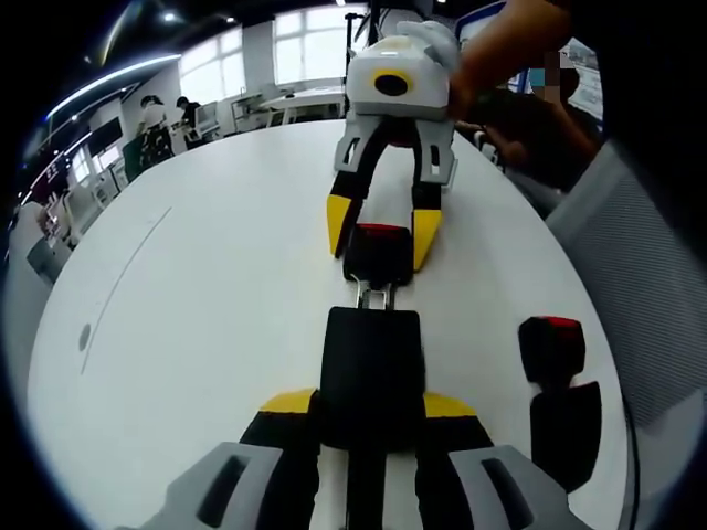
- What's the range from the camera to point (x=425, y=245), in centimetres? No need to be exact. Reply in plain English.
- Seen from the camera, point (x=425, y=245) lies at a depth of 17 cm.
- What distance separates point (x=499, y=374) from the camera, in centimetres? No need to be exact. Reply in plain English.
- The distance from the camera to point (x=499, y=374) is 13 cm.
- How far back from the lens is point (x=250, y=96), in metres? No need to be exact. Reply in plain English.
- In this image, the depth of point (x=250, y=96) is roughly 2.50 m.
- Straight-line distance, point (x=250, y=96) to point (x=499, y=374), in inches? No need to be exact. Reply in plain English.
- Straight-line distance, point (x=250, y=96) to point (x=499, y=374): 169 in.
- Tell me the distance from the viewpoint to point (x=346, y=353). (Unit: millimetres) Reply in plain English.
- The distance between the lens and point (x=346, y=353) is 106 mm.
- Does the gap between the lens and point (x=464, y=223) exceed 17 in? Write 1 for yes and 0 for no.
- 0
